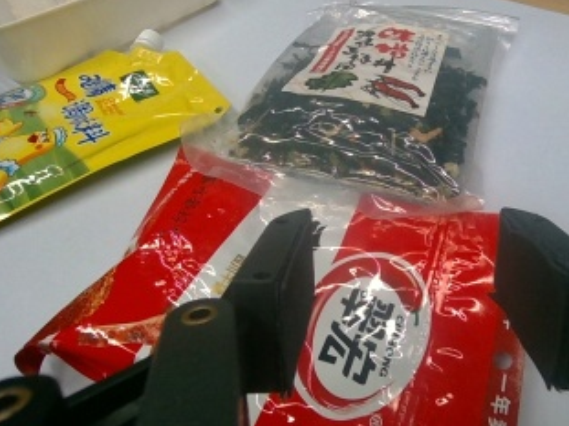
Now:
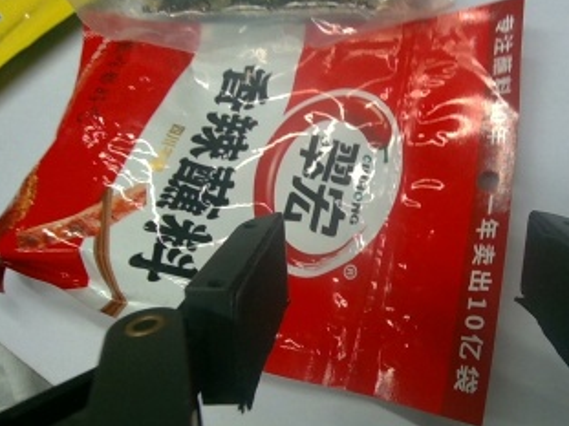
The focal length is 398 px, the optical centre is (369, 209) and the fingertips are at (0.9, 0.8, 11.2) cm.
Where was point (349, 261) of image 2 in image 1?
[375, 411]
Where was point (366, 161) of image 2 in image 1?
[399, 321]
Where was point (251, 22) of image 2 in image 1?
[317, 183]
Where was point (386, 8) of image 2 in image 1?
[429, 198]
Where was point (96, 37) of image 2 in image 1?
[183, 165]
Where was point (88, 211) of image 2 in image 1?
[152, 320]
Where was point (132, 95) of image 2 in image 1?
[208, 223]
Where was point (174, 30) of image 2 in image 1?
[253, 175]
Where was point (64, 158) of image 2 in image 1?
[141, 267]
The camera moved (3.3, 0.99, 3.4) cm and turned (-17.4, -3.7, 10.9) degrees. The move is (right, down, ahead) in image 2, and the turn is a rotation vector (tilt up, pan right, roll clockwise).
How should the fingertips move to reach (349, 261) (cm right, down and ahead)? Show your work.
Same point in image 1: (375, 411)
Lens distortion: small
Corrected for the turn = (375, 411) rotated by (17.4, 3.7, -10.9) degrees = (423, 270)
Disparity in x = 423 − 349 = 74 px
Pixels from centre = 423 − 369 = 54 px
Depth = (focal length × move right − pixels from centre × move ahead) ÷ disparity = (398 × 3.3 − 54 × 3.4) ÷ 74 = (1313.4 − 183.6) ÷ 74 = 1129.8 ÷ 74 = 15.3 cm
Right of the camera = (x − centre x) × depth ÷ focal length = (349 − 369) × 15.3 ÷ 398 = -0.8 cm
Down from the camera = (y − centre y) × depth ÷ focal length = (261 − 209) × 15.3 ÷ 398 = 2.0 cm
From the fingertips = (right, down, depth) − fingertips = (-0.8, 2.0, 15.3) − (0.9, 0.8, 11.2) = (-1.7, 1.2, 4.1) cm
Would the fingertips close on that exact spot? no
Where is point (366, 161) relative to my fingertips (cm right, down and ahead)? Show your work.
Same point in image 1: (399, 321)
Lens distortion: small
Corrected for the turn = (399, 321) rotated by (17.4, 3.7, -10.9) degrees = (432, 189)
Disparity in x = 432 − 366 = 66 px
Pixels from centre = 432 − 369 = 63 px
Depth = (focal length × move right − pixels from centre × move ahead) ÷ disparity = (398 × 3.3 − 63 × 3.4) ÷ 66 = (1313.4 − 214.2) ÷ 66 = 1099.2 ÷ 66 = 16.7 cm
Right of the camera = (x − centre x) × depth ÷ focal length = (366 − 369) × 16.7 ÷ 398 = -0.1 cm
Down from the camera = (y − centre y) × depth ÷ focal length = (161 − 209) × 16.7 ÷ 398 = -2.0 cm
From the fingertips = (right, down, depth) − fingertips = (-0.1, -2.0, 16.7) − (0.9, 0.8, 11.2) = (-1.0, -2.8, 5.5) cm
Would the fingertips close on that exact spot? no
